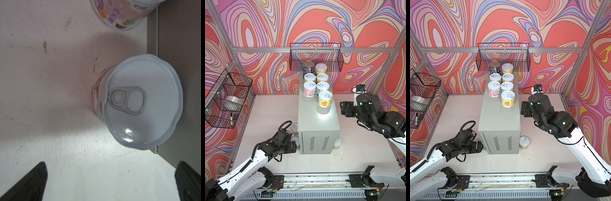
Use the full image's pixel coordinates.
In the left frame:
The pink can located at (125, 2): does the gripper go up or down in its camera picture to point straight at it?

up

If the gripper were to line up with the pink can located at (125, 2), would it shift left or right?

right

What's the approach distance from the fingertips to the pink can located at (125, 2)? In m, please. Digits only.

0.072

